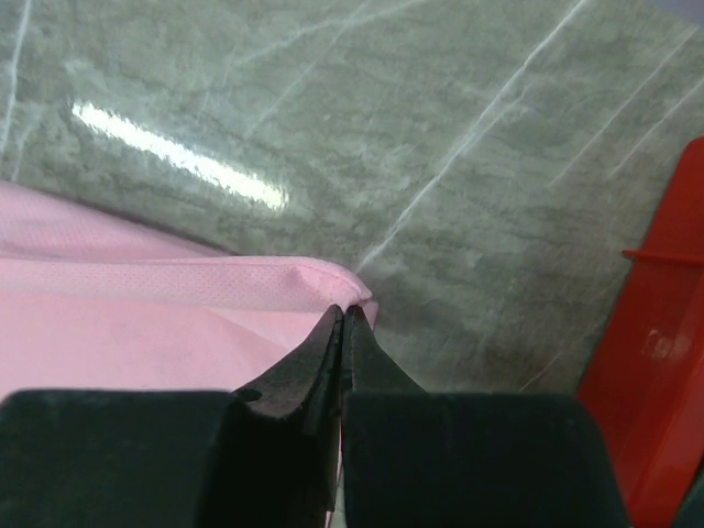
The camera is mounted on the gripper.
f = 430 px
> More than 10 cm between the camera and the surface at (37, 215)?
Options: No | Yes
Yes
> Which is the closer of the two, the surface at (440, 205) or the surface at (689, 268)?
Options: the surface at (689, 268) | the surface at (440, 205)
the surface at (689, 268)
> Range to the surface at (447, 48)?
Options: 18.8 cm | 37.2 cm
18.8 cm
